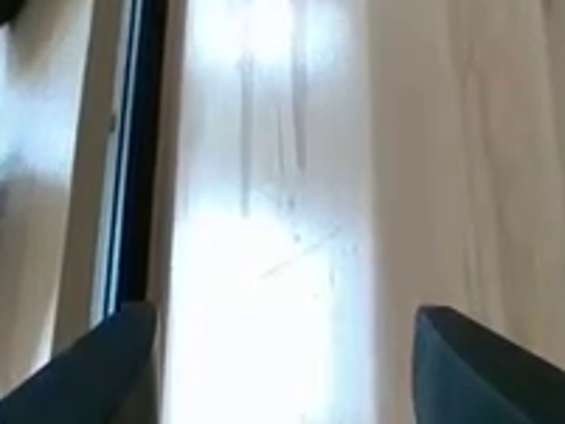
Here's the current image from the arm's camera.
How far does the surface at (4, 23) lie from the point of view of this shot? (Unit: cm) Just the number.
37.2

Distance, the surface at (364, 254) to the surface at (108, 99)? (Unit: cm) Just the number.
14.2

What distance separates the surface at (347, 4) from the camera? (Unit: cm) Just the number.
44.9

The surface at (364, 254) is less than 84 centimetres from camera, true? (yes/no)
Yes

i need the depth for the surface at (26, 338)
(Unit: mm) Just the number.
283

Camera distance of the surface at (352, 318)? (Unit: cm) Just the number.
38.9

